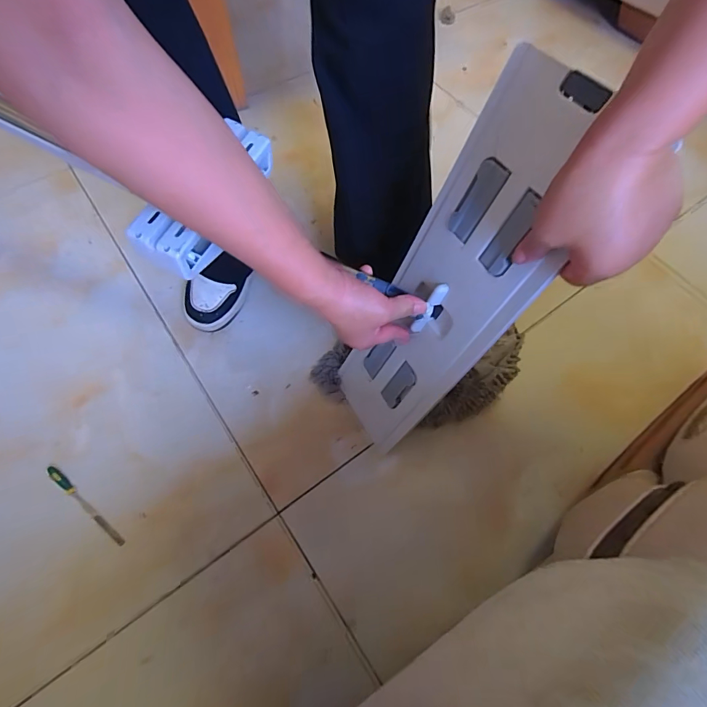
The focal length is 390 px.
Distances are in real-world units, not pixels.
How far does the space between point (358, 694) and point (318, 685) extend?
4.7cm

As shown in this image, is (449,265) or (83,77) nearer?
(83,77)

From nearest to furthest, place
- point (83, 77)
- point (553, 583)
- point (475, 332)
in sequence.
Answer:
1. point (83, 77)
2. point (553, 583)
3. point (475, 332)

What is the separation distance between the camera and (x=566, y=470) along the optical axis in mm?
562

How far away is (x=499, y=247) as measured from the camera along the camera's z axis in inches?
13.52

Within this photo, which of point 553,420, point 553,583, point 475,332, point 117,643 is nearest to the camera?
point 553,583

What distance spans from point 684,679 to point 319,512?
434 millimetres

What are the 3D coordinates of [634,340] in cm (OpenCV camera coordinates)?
(49.4, -2.2, 68.7)

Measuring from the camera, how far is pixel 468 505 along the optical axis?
0.537 meters

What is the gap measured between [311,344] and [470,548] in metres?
0.371

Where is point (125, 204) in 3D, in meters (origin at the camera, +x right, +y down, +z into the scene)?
(-0.436, -0.286, 0.747)

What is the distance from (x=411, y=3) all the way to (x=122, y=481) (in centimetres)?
65.1

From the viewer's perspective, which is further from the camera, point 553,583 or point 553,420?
point 553,420

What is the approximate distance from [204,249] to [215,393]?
0.270 metres

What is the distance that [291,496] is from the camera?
541 millimetres

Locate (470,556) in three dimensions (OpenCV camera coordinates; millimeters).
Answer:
(152, 263, 505)

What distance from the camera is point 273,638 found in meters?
0.468

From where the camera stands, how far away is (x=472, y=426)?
59.8 centimetres

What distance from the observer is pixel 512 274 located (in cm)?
33.8

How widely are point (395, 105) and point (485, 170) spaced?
16.3 cm

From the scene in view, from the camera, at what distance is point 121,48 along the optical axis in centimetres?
21.0

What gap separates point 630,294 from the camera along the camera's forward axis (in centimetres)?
71.2

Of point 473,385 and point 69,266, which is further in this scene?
point 69,266
